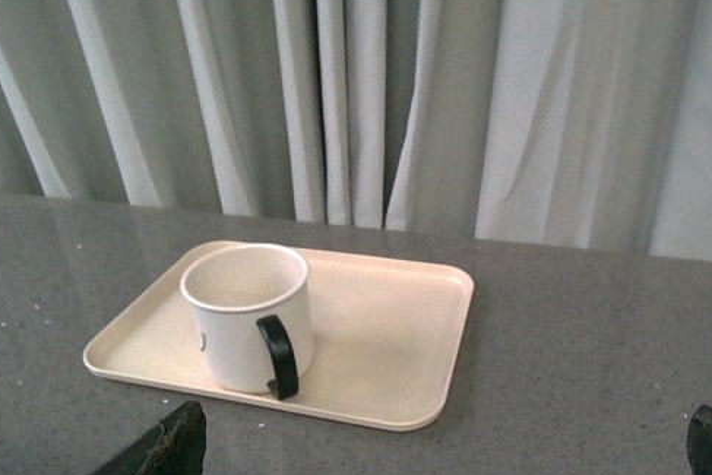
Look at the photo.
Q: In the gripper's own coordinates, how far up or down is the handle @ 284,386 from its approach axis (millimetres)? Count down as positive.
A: 193
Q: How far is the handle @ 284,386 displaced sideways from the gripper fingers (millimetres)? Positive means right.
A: -89
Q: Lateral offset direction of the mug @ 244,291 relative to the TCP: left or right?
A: left
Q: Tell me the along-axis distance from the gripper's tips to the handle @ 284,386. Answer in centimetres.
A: 24.3
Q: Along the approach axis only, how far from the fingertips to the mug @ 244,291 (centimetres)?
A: 34.1
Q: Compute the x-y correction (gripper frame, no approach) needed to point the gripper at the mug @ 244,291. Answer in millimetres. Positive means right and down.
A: [-137, 173]
